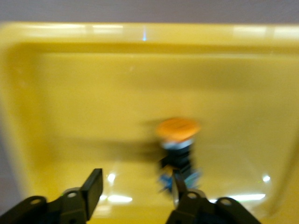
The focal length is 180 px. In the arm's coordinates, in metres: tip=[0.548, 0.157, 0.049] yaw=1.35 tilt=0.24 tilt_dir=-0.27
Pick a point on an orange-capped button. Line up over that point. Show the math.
Orange-capped button: pixel (177, 140)
Where the gripper would land: (141, 147)
Gap right in the image ≈ 0.039 m
Gap up in the image ≈ 0.022 m
Image right, in the arm's axes = (cos(yaw), sin(yaw)) = (cos(1.35), sin(1.35)) = (0.219, 0.976)
Image up, in the arm's axes = (-sin(yaw), cos(yaw)) = (-0.976, 0.219)
Move = gap right × image right + gap up × image up = 0.039 × (0.219, 0.976) + 0.022 × (-0.976, 0.219) = (-0.013, 0.043) m
Target = tip + move = (0.548, 0.157) + (-0.013, 0.043) = (0.535, 0.200) m
Distance to move = √((-0.013)² + 0.043²) = 0.045 m
Lined up already (within 0.02 m)? 0.045 ≥ 0.02, so no
